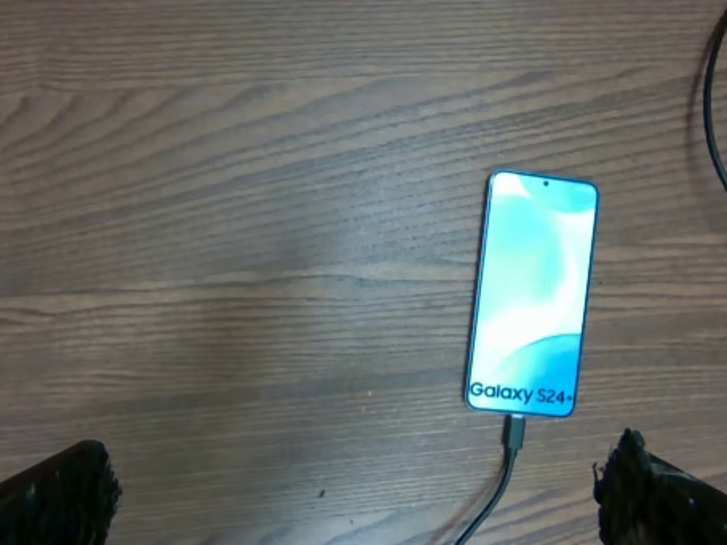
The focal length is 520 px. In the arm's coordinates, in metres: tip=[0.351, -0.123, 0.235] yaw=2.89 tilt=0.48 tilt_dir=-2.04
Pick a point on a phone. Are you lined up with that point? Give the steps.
Phone: at (542, 206)
Spot straight below the gripper: (323, 346)
Offset right in the image ≈ 0.142 m
Offset up in the image ≈ 0.091 m
Image right, in the arm's axes = (cos(yaw), sin(yaw)) = (cos(2.89), sin(2.89)) = (-0.969, 0.249)
Image up, in the arm's axes = (-sin(yaw), cos(yaw)) = (-0.249, -0.969)
Move = offset right × image right + offset up × image up = 0.142 × (-0.969, 0.249) + 0.091 × (-0.249, -0.969) = (-0.160, -0.053) m
New position = tip + move = (0.351, -0.123) + (-0.160, -0.053) = (0.191, -0.176) m
Distance to move = √((-0.160)² + (-0.053)²) = 0.169 m
Lined up (within 0.02 m)? 0.169 ≥ 0.02, so no
